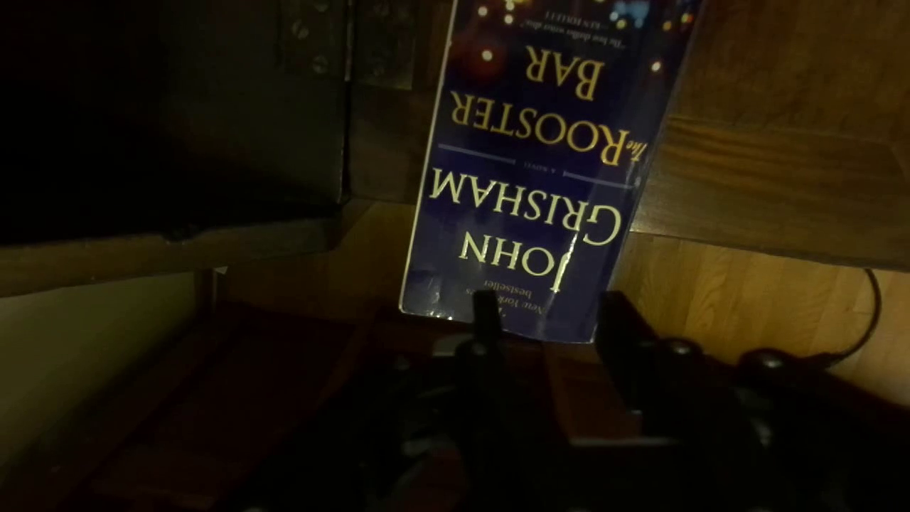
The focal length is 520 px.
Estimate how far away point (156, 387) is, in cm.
90.8
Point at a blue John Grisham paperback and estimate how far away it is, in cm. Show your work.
Position in the image: (560, 68)
Edge pixels: (430, 135), (646, 174)
Size in pixels = sqrt((646 - 430)^2 + (174 - 135)^2) = 219 px
Physical size ≈ 10.3 cm
Distance from the camera = focal length * physical size / size in pixels = 520 * 10.3 / 219 = 24.5 cm
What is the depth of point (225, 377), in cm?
97.2
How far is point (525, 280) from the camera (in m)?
0.260
